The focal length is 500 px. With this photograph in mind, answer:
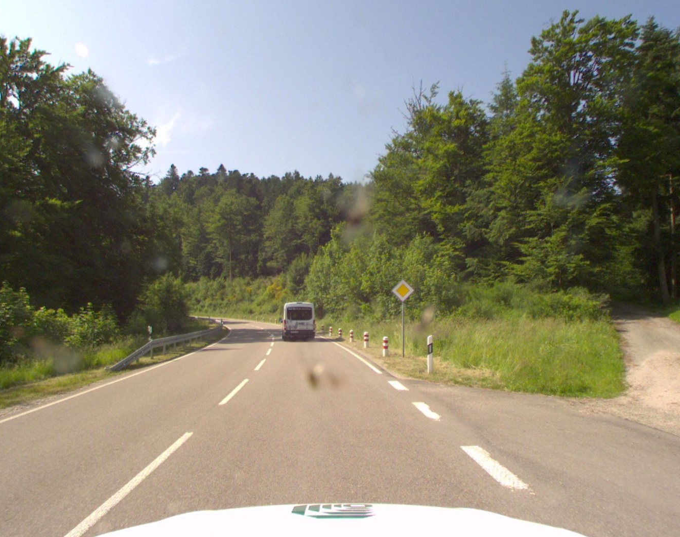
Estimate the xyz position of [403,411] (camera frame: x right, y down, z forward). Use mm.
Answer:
(991, 2245, 7719)

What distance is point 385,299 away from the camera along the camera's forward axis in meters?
34.8

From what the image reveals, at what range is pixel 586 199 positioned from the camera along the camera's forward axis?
36.5 m

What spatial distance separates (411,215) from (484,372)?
35125mm

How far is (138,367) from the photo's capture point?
16.2 metres

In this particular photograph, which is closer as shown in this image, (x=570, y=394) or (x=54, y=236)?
(x=570, y=394)

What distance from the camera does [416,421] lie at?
22.9 ft

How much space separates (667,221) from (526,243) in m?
15.6

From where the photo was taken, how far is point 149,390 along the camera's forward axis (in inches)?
428

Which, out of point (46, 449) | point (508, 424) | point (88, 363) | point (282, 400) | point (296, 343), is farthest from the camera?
point (296, 343)

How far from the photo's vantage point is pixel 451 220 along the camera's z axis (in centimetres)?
4332

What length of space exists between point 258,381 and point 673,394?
9137 millimetres

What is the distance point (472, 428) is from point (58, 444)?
5467mm

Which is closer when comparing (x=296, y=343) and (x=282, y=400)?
(x=282, y=400)

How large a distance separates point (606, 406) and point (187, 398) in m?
8.04

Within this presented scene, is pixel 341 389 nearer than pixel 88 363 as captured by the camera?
Yes

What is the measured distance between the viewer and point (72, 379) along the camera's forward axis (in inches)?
486

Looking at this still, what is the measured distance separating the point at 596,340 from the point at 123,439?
1704 centimetres

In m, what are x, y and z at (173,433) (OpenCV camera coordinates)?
(-2.29, 2.23, 6.52)

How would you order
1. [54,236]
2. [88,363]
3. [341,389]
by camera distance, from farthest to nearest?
[54,236]
[88,363]
[341,389]

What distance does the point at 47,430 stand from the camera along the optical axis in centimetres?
710

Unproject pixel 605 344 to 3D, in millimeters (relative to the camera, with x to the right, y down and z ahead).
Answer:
(9525, 2725, 17976)

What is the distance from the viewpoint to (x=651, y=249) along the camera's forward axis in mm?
44206
